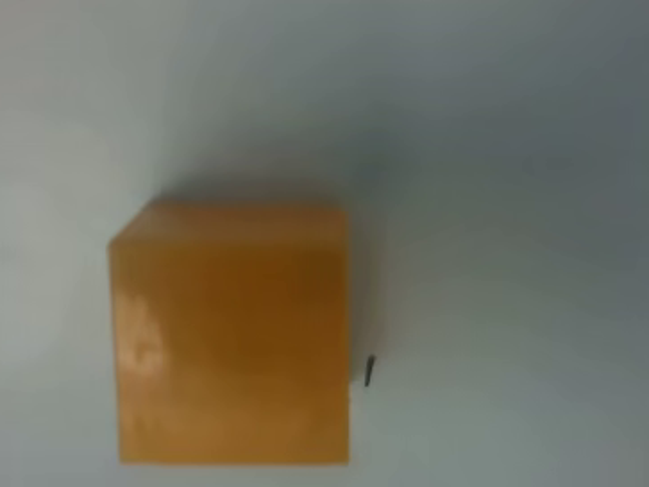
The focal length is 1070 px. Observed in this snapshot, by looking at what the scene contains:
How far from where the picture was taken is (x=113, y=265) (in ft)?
0.55

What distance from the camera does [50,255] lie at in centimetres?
21.5

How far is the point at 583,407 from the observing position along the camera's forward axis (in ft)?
0.71

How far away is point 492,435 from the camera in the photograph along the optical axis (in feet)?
0.71

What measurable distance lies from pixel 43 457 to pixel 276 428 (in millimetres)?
73

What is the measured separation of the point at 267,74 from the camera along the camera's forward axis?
207mm

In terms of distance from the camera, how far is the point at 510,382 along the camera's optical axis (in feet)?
0.71

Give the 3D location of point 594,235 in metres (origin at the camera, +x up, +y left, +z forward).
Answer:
(0.001, -0.051, 0.210)

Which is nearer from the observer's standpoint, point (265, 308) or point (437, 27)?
point (265, 308)

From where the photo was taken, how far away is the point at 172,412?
17.3cm

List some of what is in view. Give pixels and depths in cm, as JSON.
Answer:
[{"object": "small matte orange cube", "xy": [233, 335], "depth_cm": 17.0}]

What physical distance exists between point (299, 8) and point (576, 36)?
5.1cm

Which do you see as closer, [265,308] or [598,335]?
[265,308]

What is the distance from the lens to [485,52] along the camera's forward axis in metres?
0.20

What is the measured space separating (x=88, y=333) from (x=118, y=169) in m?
0.04

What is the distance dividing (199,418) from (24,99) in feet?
0.25

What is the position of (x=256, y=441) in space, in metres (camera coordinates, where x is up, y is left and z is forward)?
(-0.032, 0.011, 0.174)
